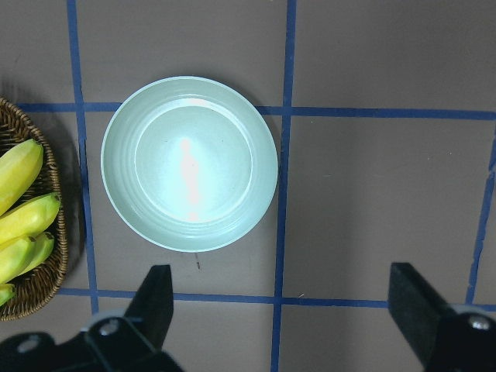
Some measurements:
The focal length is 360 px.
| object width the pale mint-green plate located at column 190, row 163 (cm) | 20 |
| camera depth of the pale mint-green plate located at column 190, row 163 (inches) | 17 |
